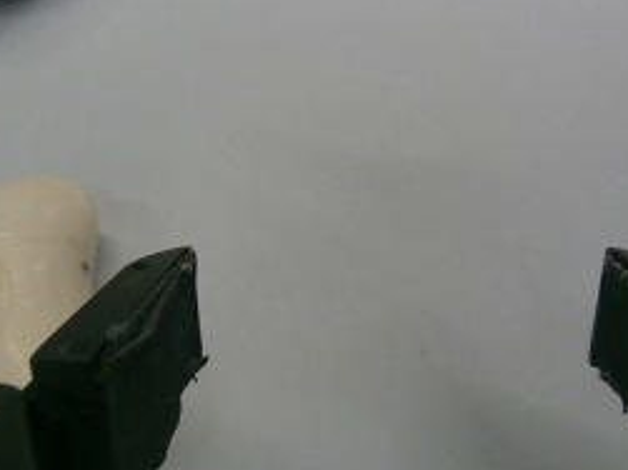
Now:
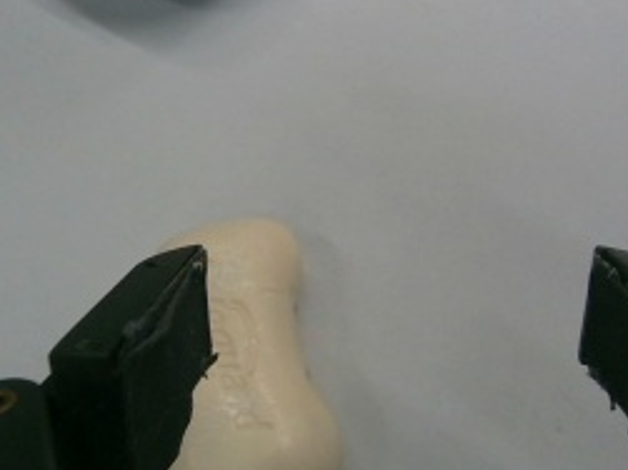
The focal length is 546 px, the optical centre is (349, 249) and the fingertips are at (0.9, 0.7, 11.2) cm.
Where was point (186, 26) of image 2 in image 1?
out of view
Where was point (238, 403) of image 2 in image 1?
out of view
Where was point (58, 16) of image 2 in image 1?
out of view
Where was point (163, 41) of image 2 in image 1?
out of view
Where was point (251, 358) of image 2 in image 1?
[1, 315]
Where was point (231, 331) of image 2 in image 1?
out of view
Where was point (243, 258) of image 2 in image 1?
[4, 210]
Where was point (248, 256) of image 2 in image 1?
[11, 208]
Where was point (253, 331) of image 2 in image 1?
[7, 284]
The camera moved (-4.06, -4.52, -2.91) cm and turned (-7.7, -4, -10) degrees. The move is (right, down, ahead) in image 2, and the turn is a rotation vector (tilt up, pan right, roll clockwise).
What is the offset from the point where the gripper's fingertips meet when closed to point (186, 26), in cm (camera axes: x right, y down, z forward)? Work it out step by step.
Same point in image 1: out of view, so can't triangulate
Estimated depth ≈ 26.2 cm
Right of the camera = (x − centre x) × depth ÷ focal length = (186 − 349) × 26.2 ÷ 546 = -7.8 cm
Down from the camera = (y − centre y) × depth ÷ focal length = (26 − 249) × 26.2 ÷ 546 = -10.7 cm
From the fingertips = (right, down, depth) − fingertips = (-7.8, -10.7, 26.2) − (0.9, 0.7, 11.2) = (-8.7, -11.4, 15.0) cm
Would closing now pinch that exact spot? no
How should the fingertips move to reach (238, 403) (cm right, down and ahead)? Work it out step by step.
Same point in image 1: out of view, so can't triangulate
Estimated depth ≈ 14.7 cm
Right of the camera = (x − centre x) × depth ÷ focal length = (238 − 349) × 14.7 ÷ 546 = -3.0 cm
Down from the camera = (y − centre y) × depth ÷ focal length = (403 − 249) × 14.7 ÷ 546 = 4.1 cm
From the fingertips = (right, down, depth) − fingertips = (-3.0, 4.1, 14.7) − (0.9, 0.7, 11.2) = (-3.9, 3.4, 3.5) cm
Would closing now pinch that exact spot? no
